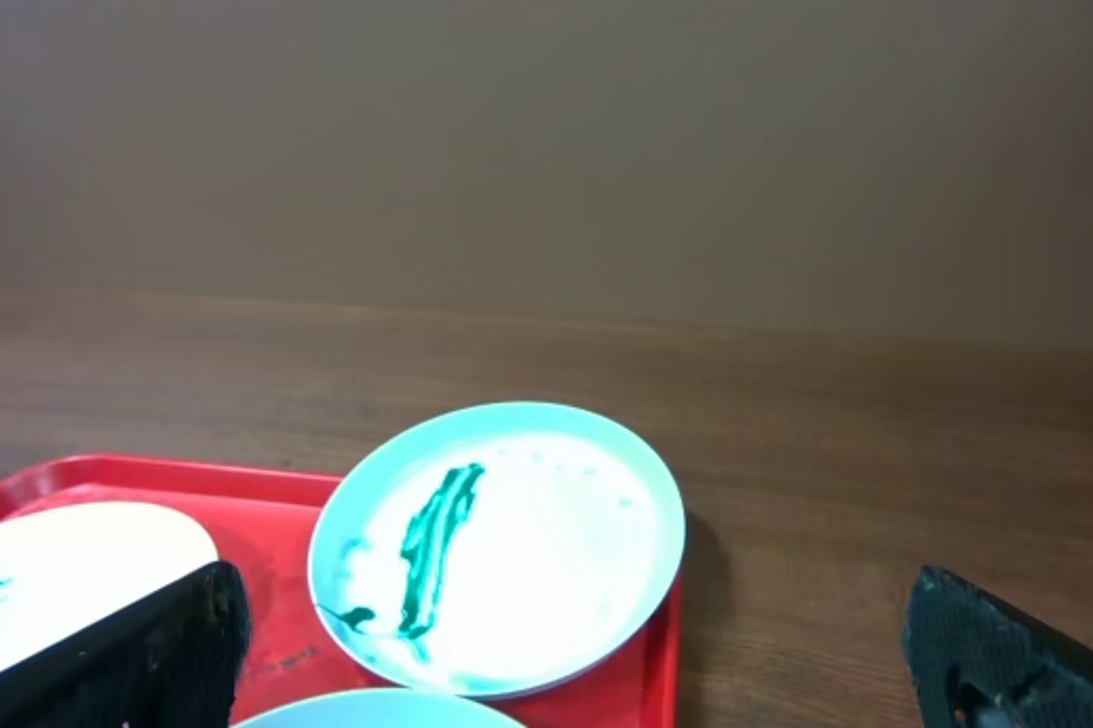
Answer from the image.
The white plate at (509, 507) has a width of 0.18 meters.
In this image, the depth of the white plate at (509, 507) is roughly 0.37 meters.
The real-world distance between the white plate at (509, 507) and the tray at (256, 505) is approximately 0.16 meters.
